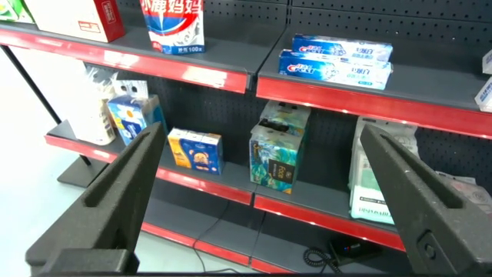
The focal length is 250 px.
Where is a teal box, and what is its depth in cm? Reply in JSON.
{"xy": [135, 111], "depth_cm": 75.3}
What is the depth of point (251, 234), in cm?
102.3
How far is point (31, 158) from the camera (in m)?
1.451
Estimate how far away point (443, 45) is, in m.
0.603
